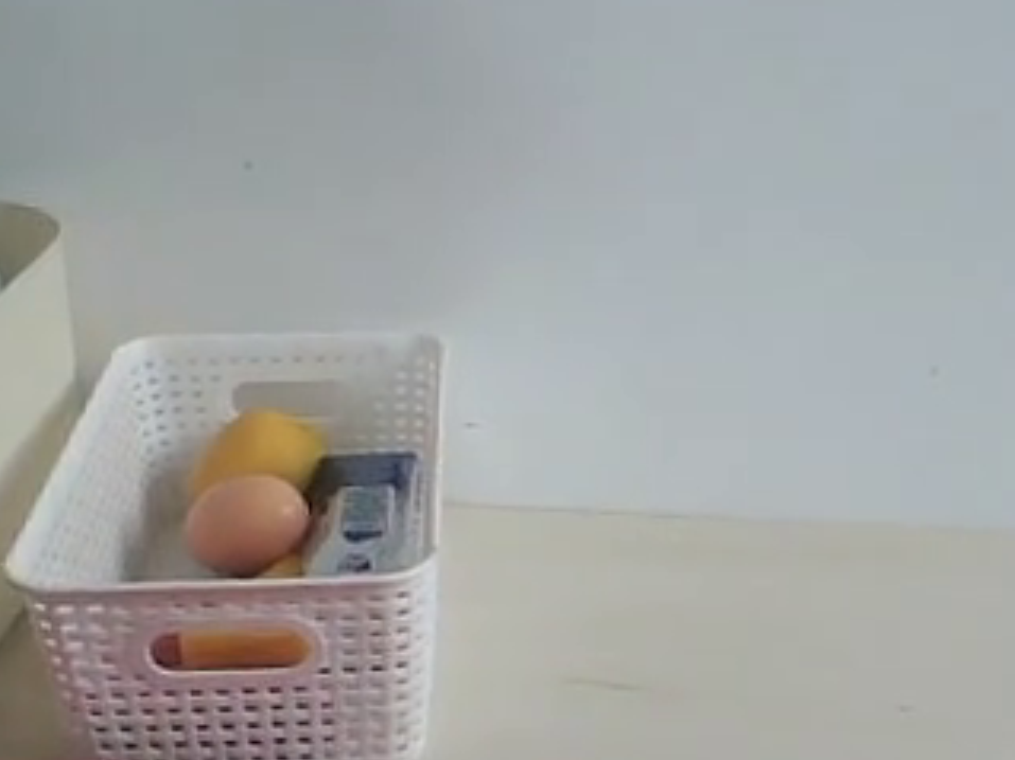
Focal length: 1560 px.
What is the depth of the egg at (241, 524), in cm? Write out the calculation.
Real size ≈ 5.1 cm
Opposite edges: (186, 524), (307, 524)
Size in the image = 307 − 186 = 121 px
Distance from the camera = focal length × real size ÷ size in the image = 1560 × 5.1 ÷ 121 = 65.8 cm
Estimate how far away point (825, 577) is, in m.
0.693
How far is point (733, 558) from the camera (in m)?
0.710
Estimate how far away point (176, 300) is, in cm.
72.1
